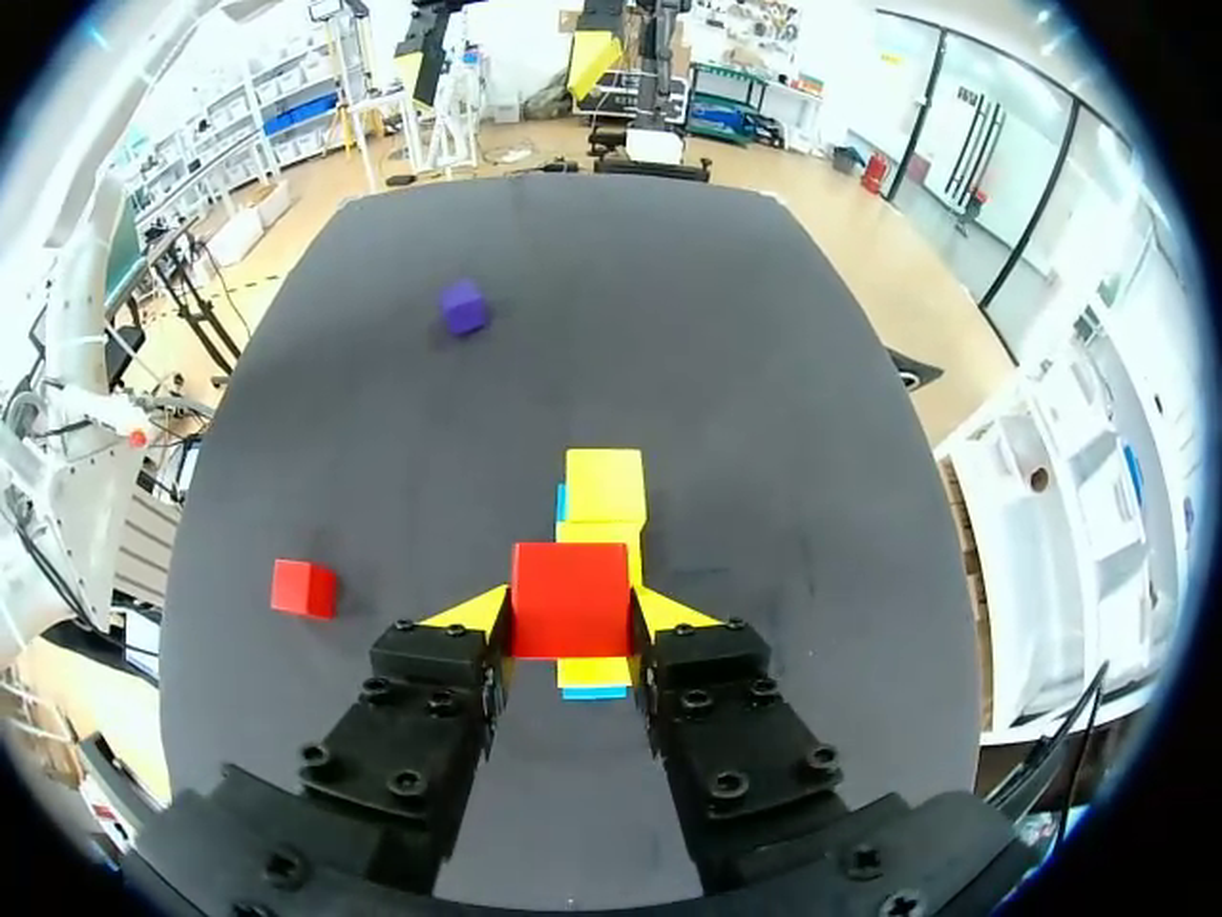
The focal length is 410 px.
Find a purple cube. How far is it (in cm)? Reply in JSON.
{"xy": [464, 306], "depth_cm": 29.3}
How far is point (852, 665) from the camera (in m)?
0.190
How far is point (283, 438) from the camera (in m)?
0.256
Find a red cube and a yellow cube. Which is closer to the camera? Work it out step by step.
Red cube: pixel (302, 587), depth ≈ 17.6 cm
Yellow cube: pixel (604, 478), depth ≈ 15.5 cm
Compare the depths: 15.5 < 17.6
Answer: yellow cube
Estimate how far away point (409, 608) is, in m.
0.205
